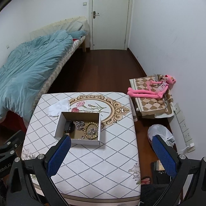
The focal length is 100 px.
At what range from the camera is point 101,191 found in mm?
246

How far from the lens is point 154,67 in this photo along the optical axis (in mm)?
1040

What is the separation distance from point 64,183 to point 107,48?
8.328 ft

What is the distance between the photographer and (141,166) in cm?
62.9

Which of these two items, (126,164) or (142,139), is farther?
(142,139)

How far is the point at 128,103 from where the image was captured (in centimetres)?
50.7

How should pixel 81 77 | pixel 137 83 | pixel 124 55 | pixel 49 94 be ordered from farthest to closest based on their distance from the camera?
pixel 124 55 → pixel 81 77 → pixel 137 83 → pixel 49 94

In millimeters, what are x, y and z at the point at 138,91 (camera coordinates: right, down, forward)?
(324, -110, 858)

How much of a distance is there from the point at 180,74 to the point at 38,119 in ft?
3.45

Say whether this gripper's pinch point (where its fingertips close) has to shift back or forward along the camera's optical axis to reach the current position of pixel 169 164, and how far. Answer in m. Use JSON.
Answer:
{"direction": "back", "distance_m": 0.069}

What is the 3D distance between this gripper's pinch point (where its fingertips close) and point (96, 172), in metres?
0.28

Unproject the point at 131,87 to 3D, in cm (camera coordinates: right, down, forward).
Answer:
(29.0, -15.9, 95.7)

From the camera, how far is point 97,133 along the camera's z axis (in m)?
0.40

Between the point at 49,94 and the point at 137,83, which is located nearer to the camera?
the point at 49,94

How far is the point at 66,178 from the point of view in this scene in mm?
277

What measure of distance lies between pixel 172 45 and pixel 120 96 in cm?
73.0

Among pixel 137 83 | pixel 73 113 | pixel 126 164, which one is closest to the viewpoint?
pixel 126 164

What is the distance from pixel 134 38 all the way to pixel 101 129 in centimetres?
193.3

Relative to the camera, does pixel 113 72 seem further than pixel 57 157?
Yes

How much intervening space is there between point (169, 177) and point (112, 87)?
3.935 feet

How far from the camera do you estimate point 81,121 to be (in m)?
0.44

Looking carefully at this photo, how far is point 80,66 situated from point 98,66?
329 mm

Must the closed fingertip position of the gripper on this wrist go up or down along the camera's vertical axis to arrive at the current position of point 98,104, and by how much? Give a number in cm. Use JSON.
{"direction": "up", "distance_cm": 3.5}

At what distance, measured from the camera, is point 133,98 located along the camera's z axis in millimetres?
868

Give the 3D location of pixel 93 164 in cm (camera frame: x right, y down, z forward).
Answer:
(-4.3, 23.1, 32.1)

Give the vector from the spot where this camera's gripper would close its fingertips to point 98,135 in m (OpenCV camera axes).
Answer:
(-0.028, 0.070, 0.203)

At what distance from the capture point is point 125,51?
210.6cm
